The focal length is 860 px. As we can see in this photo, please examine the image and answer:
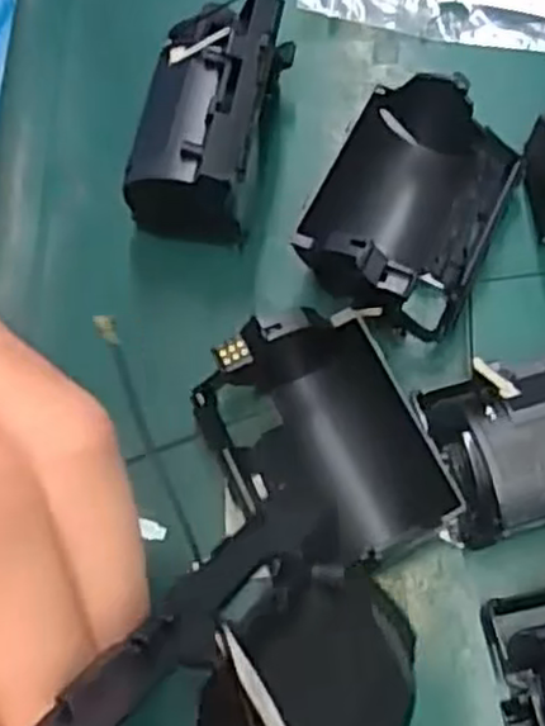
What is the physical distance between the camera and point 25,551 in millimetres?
115

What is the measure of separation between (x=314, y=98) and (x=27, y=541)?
22.8 centimetres

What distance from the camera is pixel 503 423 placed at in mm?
216

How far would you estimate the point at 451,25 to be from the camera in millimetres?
302

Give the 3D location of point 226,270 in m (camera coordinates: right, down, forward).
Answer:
(-0.015, -0.031, 0.289)

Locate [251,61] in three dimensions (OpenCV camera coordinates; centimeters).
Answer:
(-0.6, -9.0, 25.2)

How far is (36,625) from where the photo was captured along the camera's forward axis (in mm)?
116

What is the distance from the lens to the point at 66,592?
11.9 cm

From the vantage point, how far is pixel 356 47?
307mm

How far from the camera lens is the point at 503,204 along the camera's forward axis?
27.0 centimetres

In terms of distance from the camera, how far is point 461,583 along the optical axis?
0.240 m

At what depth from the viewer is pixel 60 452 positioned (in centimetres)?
12.1

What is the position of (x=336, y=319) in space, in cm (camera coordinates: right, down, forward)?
(1.8, -1.2, 24.1)
